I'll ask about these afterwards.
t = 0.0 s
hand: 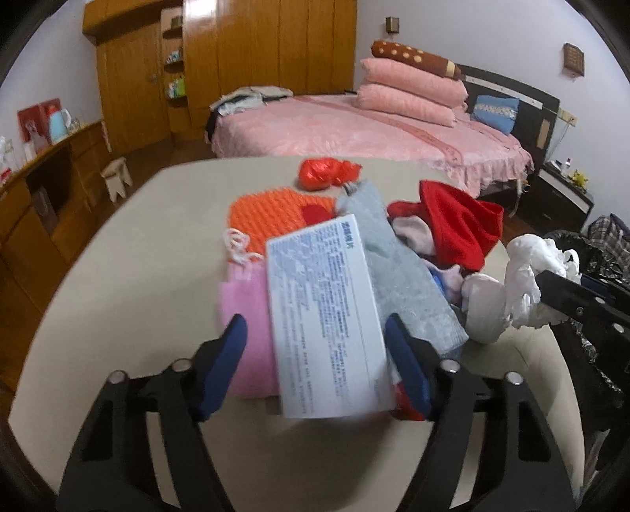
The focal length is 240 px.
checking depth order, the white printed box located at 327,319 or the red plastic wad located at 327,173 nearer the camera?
The white printed box

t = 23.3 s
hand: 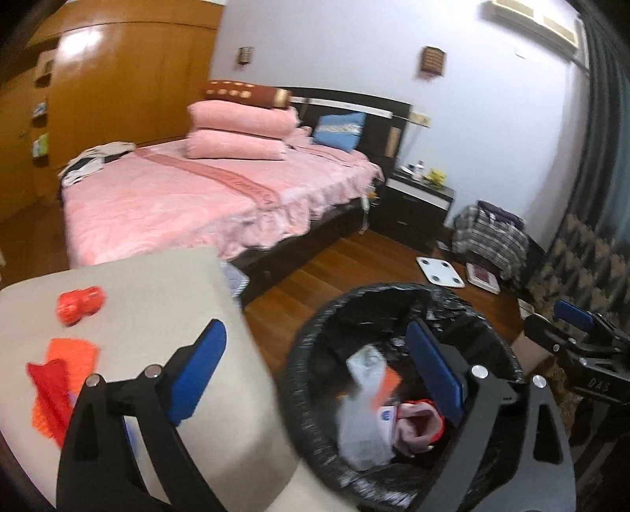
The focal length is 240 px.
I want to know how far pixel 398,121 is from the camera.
1668 mm

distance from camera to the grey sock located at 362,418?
279 mm

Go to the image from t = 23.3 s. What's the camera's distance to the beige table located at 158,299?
299 mm

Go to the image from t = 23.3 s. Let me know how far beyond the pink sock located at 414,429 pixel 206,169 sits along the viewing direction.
720 mm

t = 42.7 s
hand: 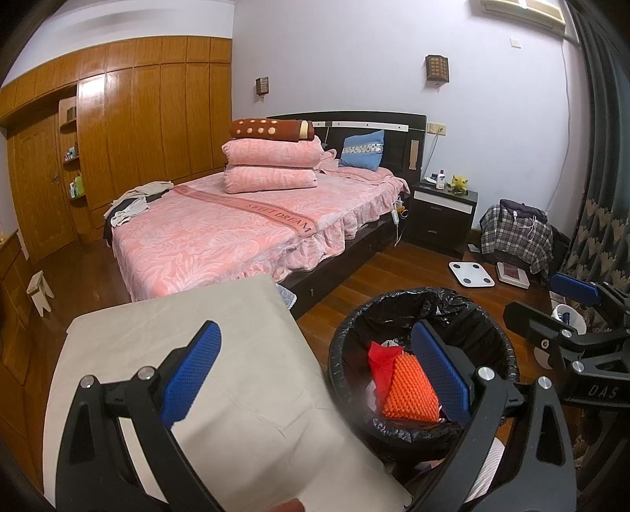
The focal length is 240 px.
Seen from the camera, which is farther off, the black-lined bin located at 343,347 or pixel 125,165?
Pixel 125,165

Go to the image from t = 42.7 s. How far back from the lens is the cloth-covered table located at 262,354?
388 mm

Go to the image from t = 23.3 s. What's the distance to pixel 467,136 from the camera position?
1459 mm

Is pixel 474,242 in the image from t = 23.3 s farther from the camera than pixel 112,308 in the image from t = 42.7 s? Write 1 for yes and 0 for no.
1

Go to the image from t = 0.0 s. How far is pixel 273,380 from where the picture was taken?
121 mm

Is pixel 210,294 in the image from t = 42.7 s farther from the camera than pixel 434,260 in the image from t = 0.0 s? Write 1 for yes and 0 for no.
1

